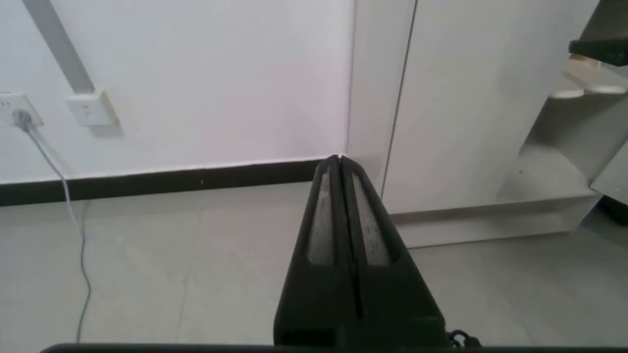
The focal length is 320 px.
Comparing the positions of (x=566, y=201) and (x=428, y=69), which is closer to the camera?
(x=428, y=69)

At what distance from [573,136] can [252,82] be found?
0.67 m

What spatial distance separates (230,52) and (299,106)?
174 millimetres

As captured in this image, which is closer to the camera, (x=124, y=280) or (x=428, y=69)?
(x=428, y=69)

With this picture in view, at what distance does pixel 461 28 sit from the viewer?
14.56 inches

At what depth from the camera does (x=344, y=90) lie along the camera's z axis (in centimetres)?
67.3

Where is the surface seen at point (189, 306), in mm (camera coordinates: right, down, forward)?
(-224, 236, 592)

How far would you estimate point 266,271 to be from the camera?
2.112 ft

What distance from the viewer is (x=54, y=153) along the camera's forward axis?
2.253 ft

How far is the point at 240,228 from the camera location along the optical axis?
0.71m

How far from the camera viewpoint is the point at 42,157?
687 millimetres

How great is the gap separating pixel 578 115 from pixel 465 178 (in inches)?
12.42

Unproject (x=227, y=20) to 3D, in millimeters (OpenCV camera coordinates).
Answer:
(-147, -282, 565)

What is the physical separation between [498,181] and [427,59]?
30.5 centimetres

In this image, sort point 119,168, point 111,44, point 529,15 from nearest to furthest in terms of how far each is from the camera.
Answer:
point 529,15 → point 111,44 → point 119,168

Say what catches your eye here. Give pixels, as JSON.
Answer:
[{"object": "hanging cable", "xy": [68, 196]}]

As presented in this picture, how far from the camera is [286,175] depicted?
794 mm

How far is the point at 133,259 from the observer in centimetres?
66.0
